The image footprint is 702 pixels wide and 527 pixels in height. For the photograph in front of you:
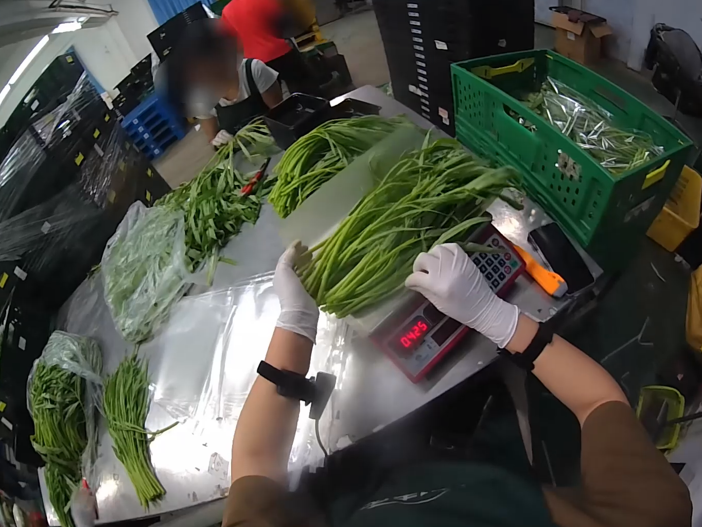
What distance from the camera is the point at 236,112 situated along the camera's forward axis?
1233mm

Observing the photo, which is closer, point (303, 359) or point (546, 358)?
point (546, 358)

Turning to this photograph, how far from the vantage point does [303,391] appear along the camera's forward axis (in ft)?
1.359

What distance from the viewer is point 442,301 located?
389 millimetres

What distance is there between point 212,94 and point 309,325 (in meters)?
1.358

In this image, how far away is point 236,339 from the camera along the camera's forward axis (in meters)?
0.660

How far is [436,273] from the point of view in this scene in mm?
397

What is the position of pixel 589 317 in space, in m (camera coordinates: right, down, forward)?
(1.045, 0.241, 1.095)

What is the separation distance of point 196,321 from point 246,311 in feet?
0.610

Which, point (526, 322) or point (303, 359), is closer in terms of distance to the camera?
point (526, 322)

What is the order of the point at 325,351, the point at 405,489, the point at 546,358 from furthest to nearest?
the point at 325,351
the point at 405,489
the point at 546,358

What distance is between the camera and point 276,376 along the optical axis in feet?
1.330

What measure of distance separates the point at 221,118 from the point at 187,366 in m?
1.089

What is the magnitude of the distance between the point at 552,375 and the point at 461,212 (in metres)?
0.291

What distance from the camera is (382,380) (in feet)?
1.752

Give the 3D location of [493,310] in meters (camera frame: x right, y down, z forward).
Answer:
(0.189, 0.064, 0.389)

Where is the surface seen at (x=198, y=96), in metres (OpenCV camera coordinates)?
(-0.810, -0.847, 1.329)

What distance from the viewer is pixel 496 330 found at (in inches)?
14.93

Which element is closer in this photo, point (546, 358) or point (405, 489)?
point (546, 358)

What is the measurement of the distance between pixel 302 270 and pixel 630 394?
1.456 metres

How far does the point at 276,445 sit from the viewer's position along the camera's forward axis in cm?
36.0

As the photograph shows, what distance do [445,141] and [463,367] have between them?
449mm

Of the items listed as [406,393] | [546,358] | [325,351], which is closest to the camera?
[546,358]
